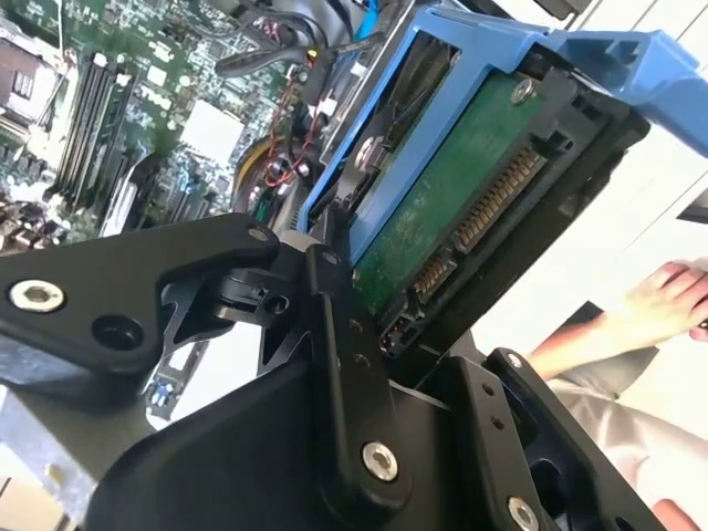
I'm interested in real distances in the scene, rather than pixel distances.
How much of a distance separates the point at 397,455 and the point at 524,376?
5.8 cm

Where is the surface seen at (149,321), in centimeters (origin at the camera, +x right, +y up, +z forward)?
(-3.3, -0.9, 7.0)

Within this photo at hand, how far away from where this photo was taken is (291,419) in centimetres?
7.3

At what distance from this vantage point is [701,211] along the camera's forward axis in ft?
1.56

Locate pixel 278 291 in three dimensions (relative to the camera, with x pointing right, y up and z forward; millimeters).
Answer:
(-18, -7, 106)

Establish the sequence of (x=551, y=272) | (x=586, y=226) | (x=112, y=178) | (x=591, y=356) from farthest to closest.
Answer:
(x=591, y=356) → (x=551, y=272) → (x=586, y=226) → (x=112, y=178)

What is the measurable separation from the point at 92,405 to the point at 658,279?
0.70 metres

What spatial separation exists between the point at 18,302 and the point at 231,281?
0.144ft

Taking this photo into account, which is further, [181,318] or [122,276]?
[181,318]

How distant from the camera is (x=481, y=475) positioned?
7.4 cm

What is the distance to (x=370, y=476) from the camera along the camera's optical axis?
0.06 m

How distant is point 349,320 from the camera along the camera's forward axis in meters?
0.09

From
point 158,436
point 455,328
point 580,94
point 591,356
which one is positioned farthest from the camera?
point 591,356

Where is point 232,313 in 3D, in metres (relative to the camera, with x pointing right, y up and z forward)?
(-0.029, -0.012, 0.105)

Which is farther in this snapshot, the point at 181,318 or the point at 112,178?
the point at 112,178

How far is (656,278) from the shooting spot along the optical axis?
59.3cm

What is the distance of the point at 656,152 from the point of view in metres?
0.41

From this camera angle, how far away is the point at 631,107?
0.251ft

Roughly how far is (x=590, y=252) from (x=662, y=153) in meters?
0.12

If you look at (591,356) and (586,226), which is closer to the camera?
(586,226)

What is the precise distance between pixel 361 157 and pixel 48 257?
0.12m

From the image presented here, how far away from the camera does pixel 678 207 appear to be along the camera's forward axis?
1.446 feet

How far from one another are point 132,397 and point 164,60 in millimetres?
377
